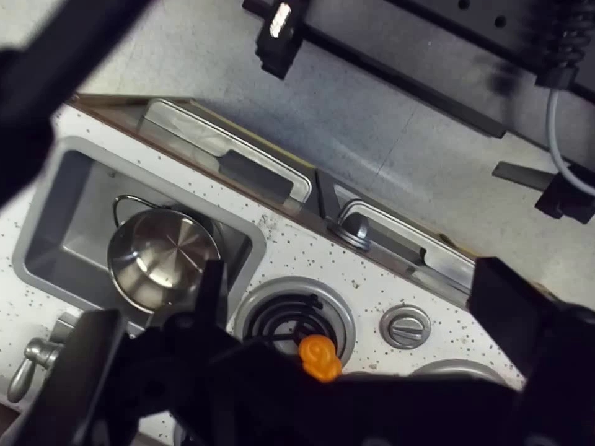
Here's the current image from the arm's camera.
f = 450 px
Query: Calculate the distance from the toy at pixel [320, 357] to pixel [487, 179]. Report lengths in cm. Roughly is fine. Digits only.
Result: 72
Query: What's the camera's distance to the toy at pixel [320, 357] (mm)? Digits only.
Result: 478
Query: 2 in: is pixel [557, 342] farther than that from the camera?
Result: Yep.
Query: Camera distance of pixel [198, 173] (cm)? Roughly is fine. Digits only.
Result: 48
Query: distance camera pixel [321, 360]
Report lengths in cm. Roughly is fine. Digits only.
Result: 48
